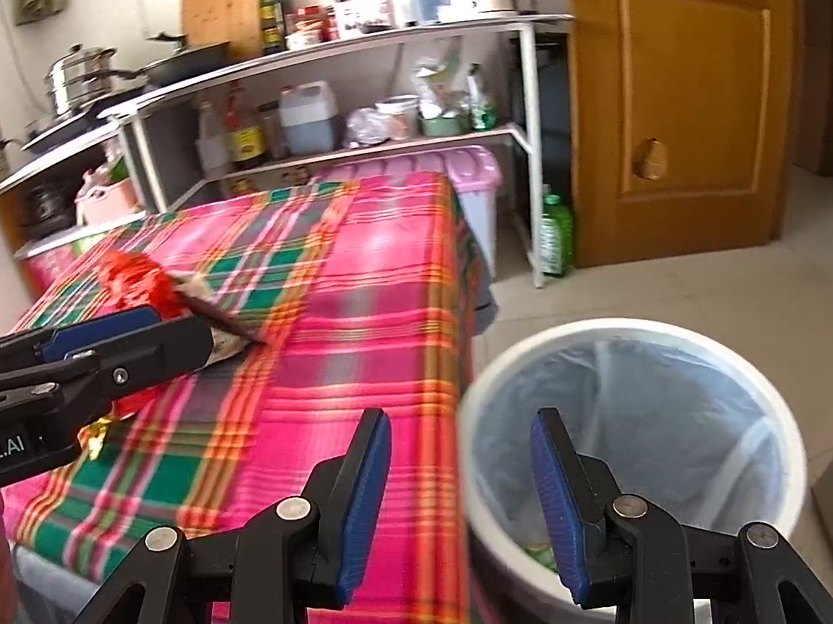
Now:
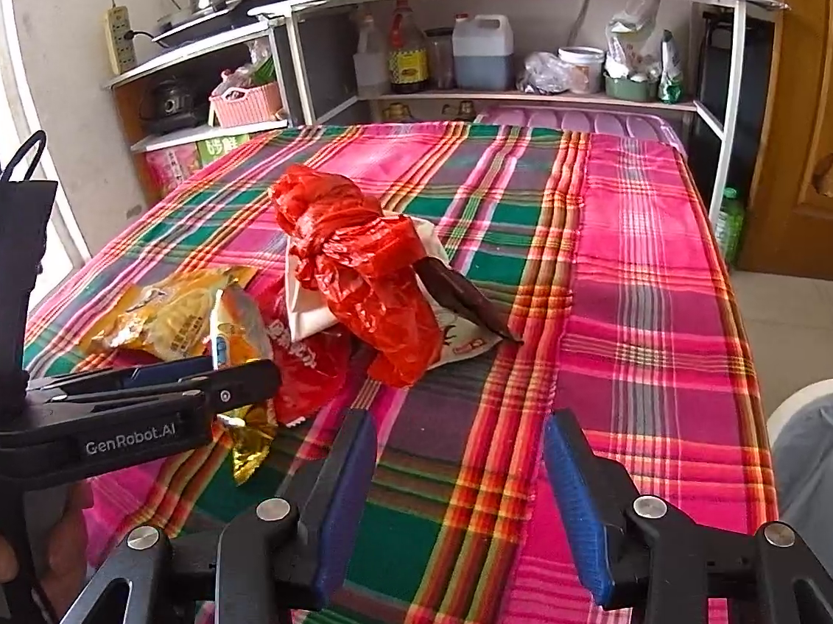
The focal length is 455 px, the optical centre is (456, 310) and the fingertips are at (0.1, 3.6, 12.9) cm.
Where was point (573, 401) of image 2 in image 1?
[291, 372]
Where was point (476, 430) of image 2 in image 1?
[228, 400]
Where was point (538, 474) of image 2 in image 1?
[262, 418]
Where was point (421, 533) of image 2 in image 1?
[191, 465]
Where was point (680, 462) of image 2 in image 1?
[363, 397]
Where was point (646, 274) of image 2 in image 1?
[371, 278]
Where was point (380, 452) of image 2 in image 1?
[172, 424]
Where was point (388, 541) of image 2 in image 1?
[172, 473]
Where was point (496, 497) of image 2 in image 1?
[235, 436]
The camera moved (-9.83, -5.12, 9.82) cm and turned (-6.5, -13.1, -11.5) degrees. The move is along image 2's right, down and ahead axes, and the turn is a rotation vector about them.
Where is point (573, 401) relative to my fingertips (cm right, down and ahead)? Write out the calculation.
Same point in image 1: (291, 372)
Lens distortion: too large to triangulate
Depth by eye ~ 20.6 cm
Right of the camera ~ 5.5 cm
Down from the camera ~ 4.3 cm
From the fingertips = (right, down, depth) - fingertips = (5.5, 4.3, 20.6) - (0.1, 3.6, 12.9) = (5.4, 0.7, 7.7) cm
Between the fingers? no
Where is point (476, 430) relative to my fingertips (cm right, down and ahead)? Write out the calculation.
Same point in image 1: (228, 400)
Lens distortion: too large to triangulate
Depth by eye ~ 19.9 cm
Right of the camera ~ 0.9 cm
Down from the camera ~ 5.4 cm
From the fingertips = (right, down, depth) - fingertips = (0.9, 5.4, 19.9) - (0.1, 3.6, 12.9) = (0.8, 1.8, 7.0) cm
Between the fingers? no
